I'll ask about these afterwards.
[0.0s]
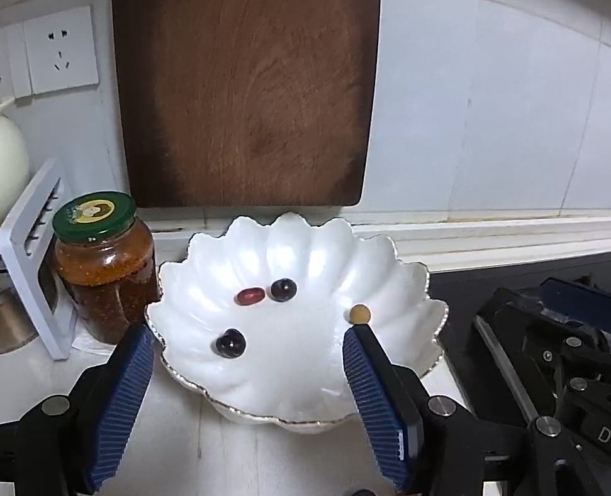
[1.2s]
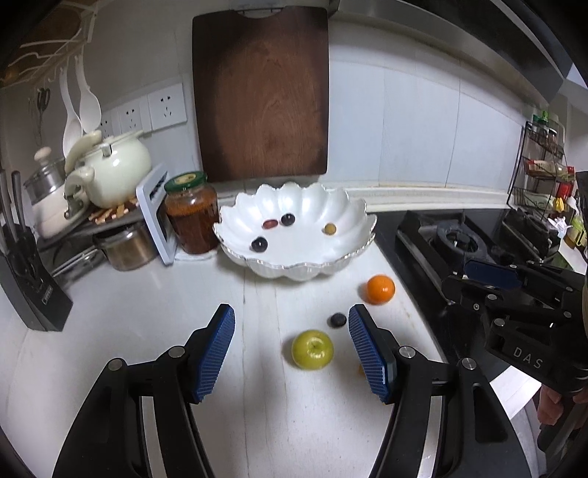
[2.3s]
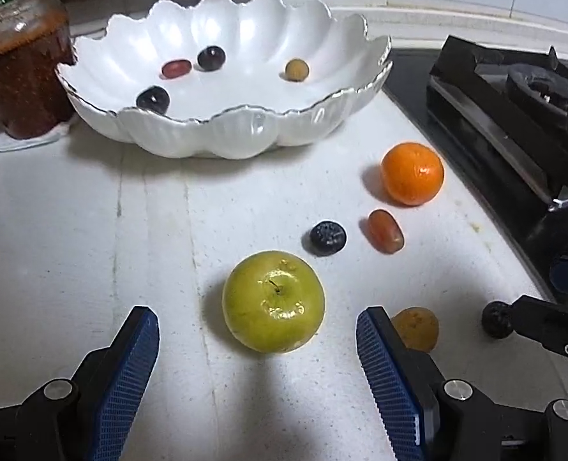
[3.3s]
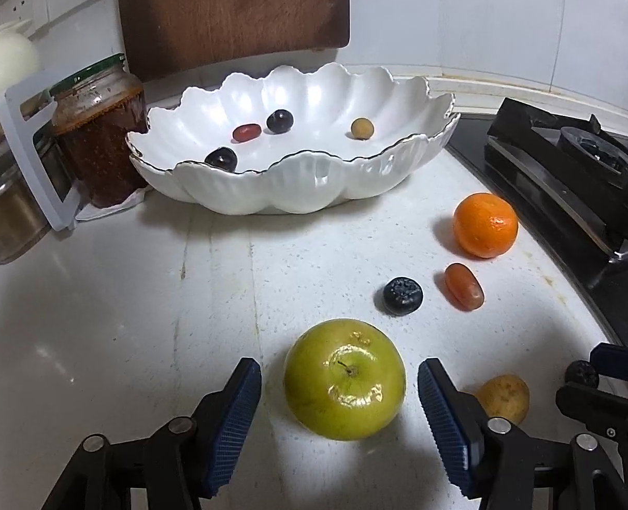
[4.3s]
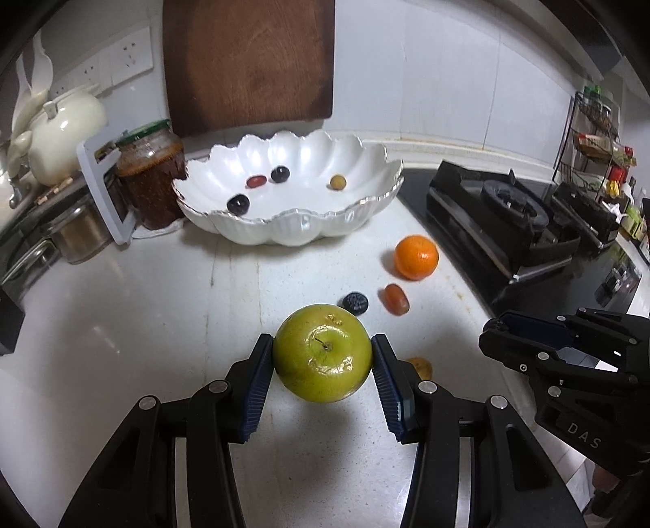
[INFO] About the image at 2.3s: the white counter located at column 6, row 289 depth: 205 mm
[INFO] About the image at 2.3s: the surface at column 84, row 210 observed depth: 255 mm
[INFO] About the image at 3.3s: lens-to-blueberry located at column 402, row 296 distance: 160 mm
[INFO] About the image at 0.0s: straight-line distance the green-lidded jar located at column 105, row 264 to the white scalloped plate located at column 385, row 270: 302 mm
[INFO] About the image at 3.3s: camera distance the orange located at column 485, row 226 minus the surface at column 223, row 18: -107 mm
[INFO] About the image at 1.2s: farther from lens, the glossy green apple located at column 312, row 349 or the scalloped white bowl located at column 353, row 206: The scalloped white bowl
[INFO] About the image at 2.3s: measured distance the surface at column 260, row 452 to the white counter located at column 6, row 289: 185 mm
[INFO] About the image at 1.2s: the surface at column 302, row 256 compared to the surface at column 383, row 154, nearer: The surface at column 302, row 256
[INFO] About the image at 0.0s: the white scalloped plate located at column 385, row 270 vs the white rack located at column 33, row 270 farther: The white scalloped plate
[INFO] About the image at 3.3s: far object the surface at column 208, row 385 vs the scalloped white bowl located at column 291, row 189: The scalloped white bowl located at column 291, row 189
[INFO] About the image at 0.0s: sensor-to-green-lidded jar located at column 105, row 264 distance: 309 mm
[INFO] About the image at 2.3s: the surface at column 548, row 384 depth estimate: 175 mm
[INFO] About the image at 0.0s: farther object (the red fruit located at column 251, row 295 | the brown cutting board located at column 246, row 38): The red fruit
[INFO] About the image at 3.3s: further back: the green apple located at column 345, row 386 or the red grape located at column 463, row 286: The red grape
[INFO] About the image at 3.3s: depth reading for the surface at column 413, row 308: 161 mm
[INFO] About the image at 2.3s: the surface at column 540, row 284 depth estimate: 219 mm
